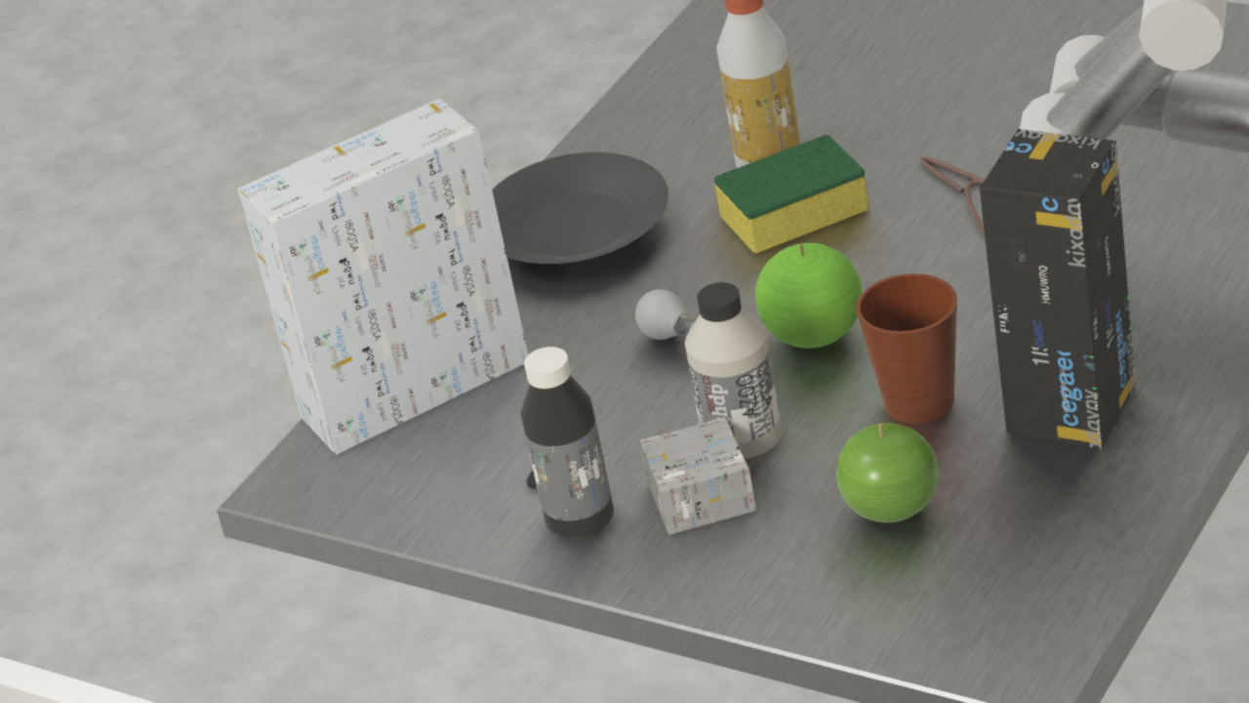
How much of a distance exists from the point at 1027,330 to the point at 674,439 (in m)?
0.26

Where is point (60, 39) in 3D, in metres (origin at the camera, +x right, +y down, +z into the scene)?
(-0.857, -0.473, 4.763)

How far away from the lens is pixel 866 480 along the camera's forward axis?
214.5cm

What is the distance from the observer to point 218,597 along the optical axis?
3.63m

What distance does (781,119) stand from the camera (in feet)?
8.29

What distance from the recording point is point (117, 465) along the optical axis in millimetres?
3865

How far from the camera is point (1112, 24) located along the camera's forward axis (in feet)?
8.72

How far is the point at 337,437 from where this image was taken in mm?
2339

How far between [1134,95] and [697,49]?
0.60m

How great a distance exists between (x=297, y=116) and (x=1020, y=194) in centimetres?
248.6

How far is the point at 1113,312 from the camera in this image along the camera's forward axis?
2187 mm

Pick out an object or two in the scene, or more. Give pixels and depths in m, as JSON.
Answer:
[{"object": "bulb", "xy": [663, 315], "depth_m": 2.373}]

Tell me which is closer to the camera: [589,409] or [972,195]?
[589,409]

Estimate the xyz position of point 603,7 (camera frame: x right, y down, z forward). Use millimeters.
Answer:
(-31, -502, 4579)

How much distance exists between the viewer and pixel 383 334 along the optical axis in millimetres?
2318

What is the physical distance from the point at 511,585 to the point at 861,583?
247 mm

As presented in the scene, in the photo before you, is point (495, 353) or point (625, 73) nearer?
point (495, 353)
